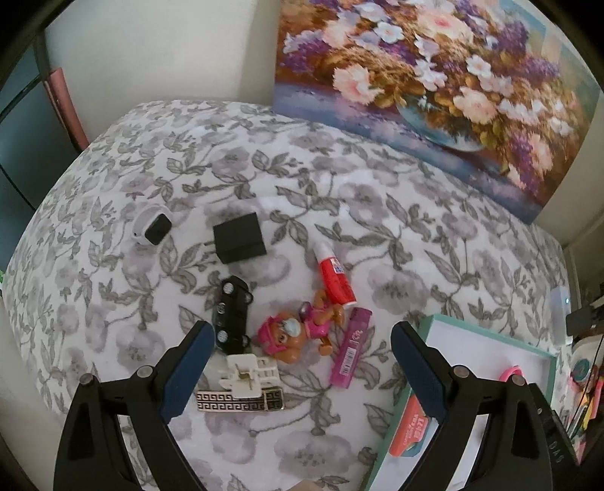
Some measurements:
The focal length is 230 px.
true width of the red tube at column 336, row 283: 0.02 meters.
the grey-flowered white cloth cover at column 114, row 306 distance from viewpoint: 0.21 meters.
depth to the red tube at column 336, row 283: 0.22 meters.
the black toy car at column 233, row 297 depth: 0.20 meters.
